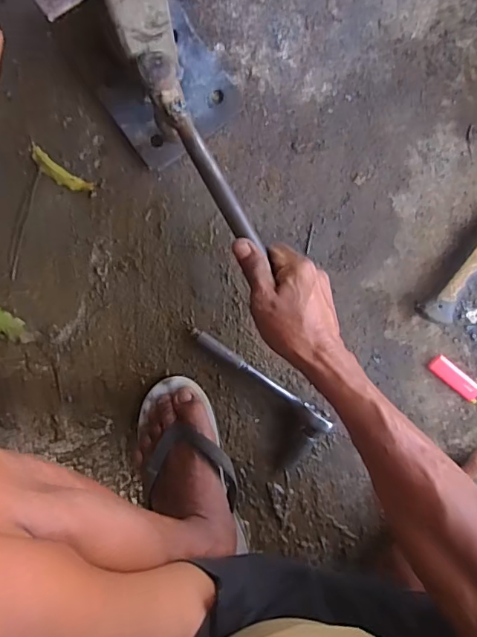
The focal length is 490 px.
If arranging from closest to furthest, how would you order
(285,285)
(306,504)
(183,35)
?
(285,285) → (183,35) → (306,504)

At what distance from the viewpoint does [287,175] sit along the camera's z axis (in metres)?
0.55

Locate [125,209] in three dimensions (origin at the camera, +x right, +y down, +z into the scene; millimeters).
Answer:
(-125, -122, 553)

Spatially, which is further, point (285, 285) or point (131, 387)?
point (131, 387)

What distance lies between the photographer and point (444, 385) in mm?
570

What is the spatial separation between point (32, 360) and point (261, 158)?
0.35 meters

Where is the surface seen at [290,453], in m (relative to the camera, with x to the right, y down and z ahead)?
(0.062, 0.160, 0.578)

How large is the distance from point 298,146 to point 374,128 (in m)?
0.09

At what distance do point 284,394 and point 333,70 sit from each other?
0.36 metres

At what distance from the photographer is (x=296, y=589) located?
1.401ft

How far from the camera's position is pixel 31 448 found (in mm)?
574

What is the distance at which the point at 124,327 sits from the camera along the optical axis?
0.57m

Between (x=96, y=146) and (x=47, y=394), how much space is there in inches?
11.20

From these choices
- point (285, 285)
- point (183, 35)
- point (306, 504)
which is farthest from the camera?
point (306, 504)

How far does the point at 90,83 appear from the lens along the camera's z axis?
0.54m

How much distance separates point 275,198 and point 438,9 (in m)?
0.27

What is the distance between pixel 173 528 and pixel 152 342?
20.6 cm

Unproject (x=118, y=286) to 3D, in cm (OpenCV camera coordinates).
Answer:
(-13.5, -3.6, 56.2)

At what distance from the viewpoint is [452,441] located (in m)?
0.58

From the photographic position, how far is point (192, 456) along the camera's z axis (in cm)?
52.4

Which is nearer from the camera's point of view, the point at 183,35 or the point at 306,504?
the point at 183,35

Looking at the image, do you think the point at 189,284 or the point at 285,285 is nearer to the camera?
the point at 285,285

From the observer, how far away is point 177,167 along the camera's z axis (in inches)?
21.55
